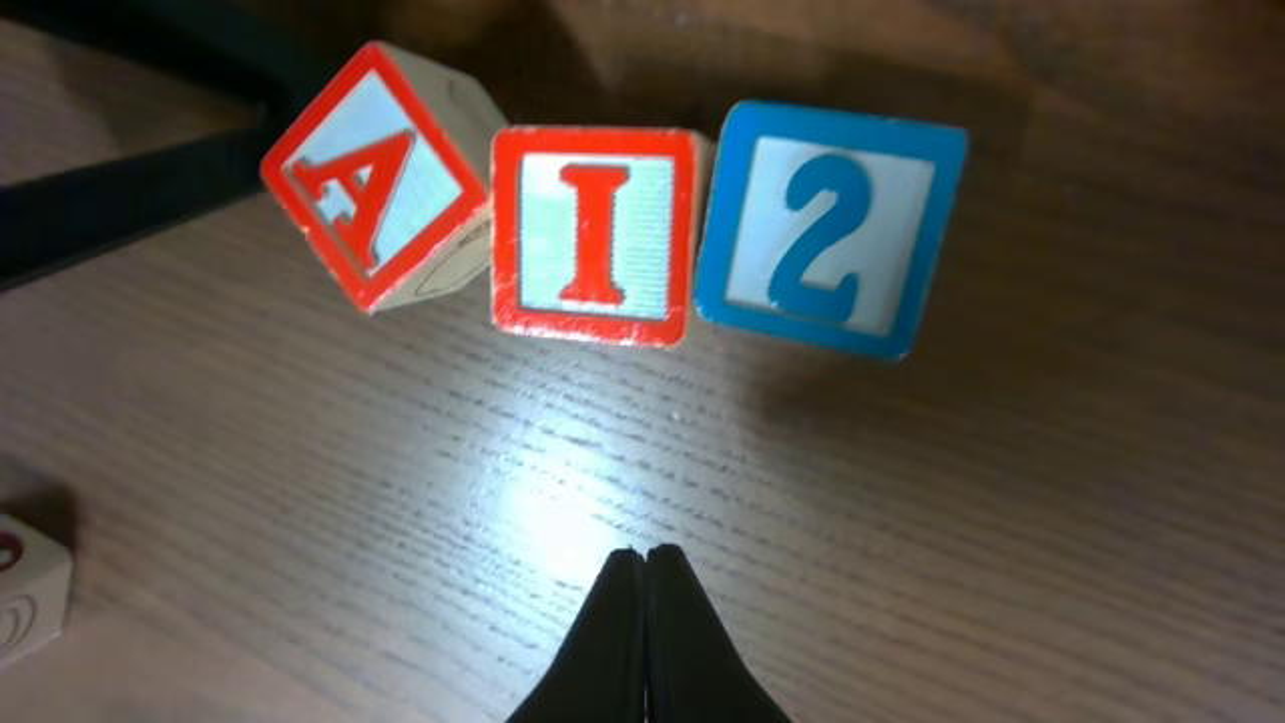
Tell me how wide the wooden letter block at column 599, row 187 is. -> about 0.029 metres
